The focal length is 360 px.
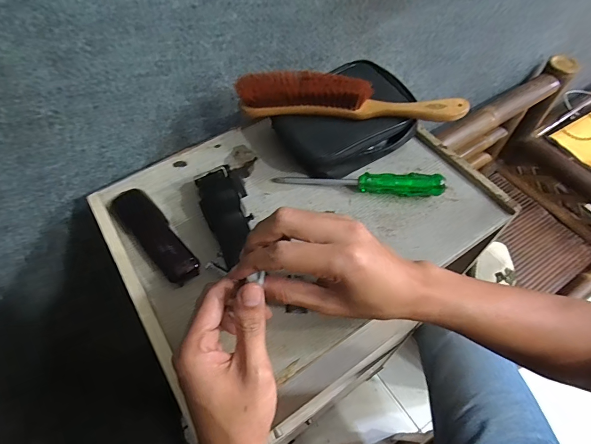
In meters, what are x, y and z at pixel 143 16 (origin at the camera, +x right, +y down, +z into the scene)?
(-0.153, -0.208, 0.366)

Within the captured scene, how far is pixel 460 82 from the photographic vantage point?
82.0 cm

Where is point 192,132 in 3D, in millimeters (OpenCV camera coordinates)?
(-141, -123, 497)

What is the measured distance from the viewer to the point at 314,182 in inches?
17.16

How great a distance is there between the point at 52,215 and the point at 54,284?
14.5 centimetres

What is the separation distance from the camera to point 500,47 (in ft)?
2.670

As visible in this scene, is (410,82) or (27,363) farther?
(410,82)

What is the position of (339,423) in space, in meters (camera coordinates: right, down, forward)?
(0.133, 0.605, 1.090)

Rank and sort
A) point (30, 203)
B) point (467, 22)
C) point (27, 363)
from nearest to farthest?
point (30, 203) → point (27, 363) → point (467, 22)

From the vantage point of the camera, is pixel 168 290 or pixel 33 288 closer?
pixel 168 290

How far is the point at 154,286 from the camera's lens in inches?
14.64

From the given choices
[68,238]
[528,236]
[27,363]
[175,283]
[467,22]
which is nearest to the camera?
[175,283]

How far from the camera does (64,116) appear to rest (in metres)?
0.385

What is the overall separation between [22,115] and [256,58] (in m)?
0.273

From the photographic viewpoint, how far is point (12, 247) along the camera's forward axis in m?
0.459

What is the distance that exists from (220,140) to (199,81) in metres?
0.075

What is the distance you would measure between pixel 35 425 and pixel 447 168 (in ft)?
2.189

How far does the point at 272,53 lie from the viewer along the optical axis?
48.9 centimetres

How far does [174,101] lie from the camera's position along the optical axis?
1.470 feet

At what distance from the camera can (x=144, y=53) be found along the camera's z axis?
392mm

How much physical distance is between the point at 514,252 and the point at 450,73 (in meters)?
0.558

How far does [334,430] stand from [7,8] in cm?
117.2

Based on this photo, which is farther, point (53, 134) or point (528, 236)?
point (528, 236)
